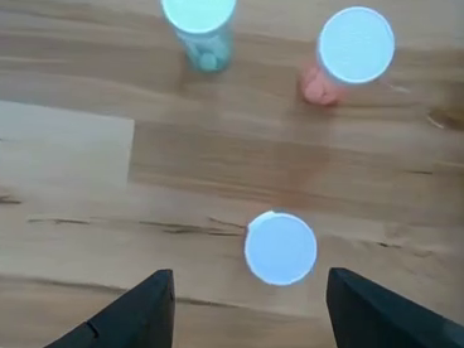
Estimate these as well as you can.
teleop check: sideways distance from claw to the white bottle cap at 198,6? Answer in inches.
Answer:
left 0.7
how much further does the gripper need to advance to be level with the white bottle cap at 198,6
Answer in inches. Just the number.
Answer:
2.5
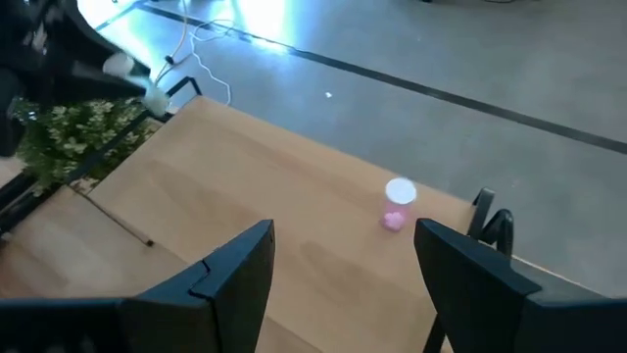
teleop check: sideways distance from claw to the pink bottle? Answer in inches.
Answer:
right 2.4
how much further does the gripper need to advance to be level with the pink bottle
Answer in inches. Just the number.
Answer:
6.2
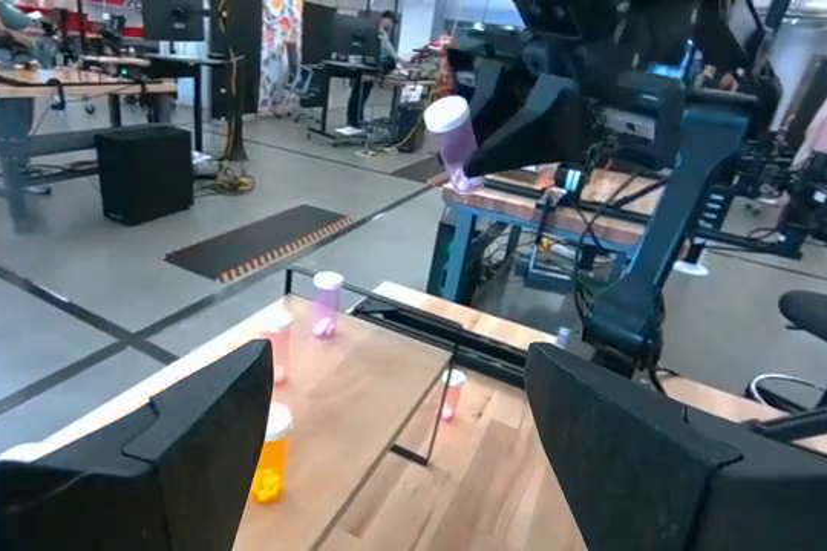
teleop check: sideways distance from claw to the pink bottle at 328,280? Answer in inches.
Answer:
left 1.8
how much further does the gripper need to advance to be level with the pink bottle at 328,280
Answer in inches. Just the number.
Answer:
13.8
